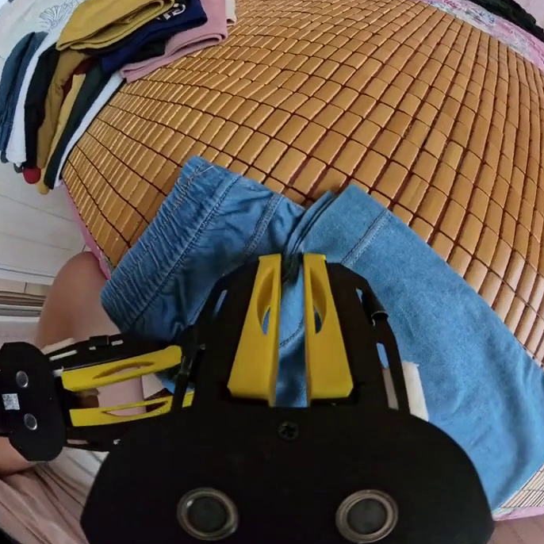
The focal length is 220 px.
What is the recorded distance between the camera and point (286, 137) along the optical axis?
0.692ft

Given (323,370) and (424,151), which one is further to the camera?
(424,151)

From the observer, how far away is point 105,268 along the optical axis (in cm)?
28.8

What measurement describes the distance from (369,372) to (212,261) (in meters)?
0.161

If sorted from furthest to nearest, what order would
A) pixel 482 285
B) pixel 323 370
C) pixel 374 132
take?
pixel 374 132 → pixel 482 285 → pixel 323 370

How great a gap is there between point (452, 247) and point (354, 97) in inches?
8.04

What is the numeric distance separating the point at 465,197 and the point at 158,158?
1.225 ft

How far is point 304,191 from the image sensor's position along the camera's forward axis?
0.197 meters

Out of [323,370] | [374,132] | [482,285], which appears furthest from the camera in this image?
[374,132]

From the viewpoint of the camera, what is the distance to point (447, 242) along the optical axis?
0.528 feet

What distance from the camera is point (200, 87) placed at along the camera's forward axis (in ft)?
0.865

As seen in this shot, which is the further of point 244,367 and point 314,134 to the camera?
point 314,134

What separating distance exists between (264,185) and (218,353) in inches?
6.23

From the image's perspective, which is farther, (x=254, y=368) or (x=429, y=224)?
(x=429, y=224)

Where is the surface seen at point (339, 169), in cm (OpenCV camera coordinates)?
(6.3, -9.8, 19.2)

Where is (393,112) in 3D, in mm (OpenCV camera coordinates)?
(138, -183, 190)

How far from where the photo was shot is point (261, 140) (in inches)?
8.58

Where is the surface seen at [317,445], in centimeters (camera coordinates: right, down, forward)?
(1.0, 4.1, 4.3)

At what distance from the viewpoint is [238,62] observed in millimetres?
255

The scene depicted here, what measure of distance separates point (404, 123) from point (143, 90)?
461 millimetres

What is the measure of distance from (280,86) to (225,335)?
30.7 centimetres

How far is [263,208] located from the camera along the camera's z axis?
0.610ft

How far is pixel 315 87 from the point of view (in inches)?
8.46
